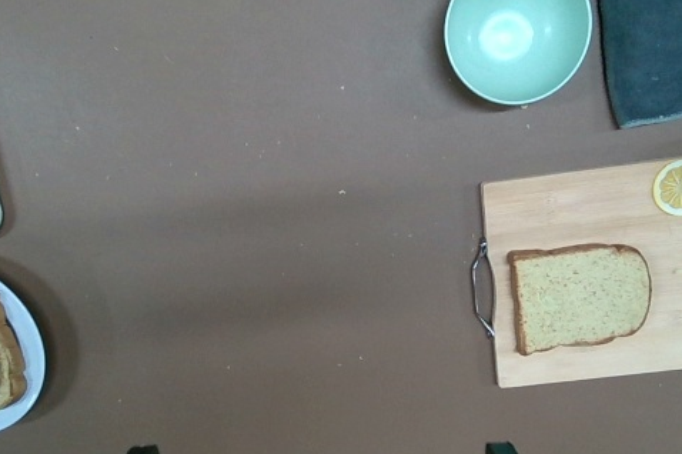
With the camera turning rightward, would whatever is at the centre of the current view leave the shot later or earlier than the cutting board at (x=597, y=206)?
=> earlier
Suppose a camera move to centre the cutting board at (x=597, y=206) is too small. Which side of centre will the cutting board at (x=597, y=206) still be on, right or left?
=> right
